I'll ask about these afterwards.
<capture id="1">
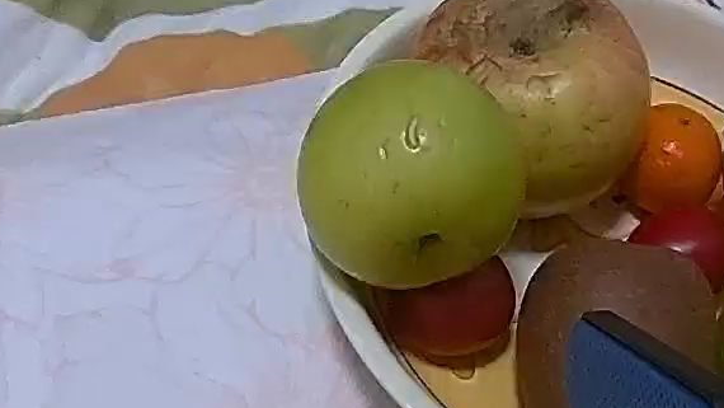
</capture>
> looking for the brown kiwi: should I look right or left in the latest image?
right
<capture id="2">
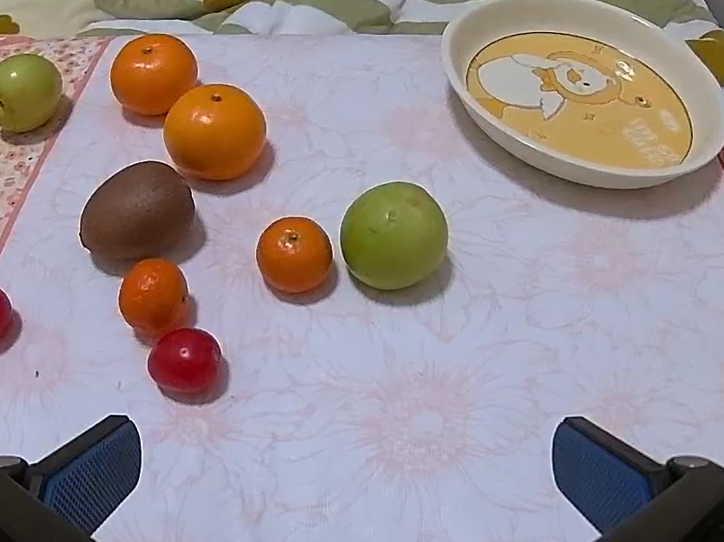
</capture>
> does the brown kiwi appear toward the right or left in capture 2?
left
